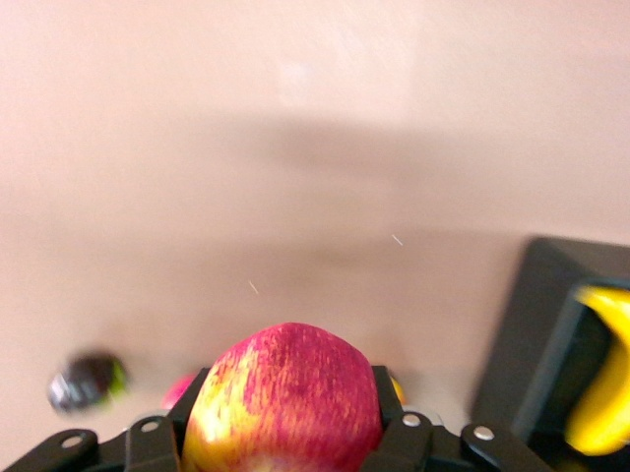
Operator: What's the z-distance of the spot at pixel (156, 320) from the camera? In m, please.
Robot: Approx. 0.402 m.
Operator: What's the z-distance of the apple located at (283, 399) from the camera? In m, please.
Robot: Approx. 0.106 m.
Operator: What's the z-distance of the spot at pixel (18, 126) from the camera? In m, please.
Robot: Approx. 0.332 m.
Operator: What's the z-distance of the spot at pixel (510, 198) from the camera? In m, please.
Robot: Approx. 0.324 m.
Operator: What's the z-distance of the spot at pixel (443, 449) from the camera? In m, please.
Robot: Approx. 0.105 m.
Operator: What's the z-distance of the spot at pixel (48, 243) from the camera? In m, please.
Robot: Approx. 0.376 m.
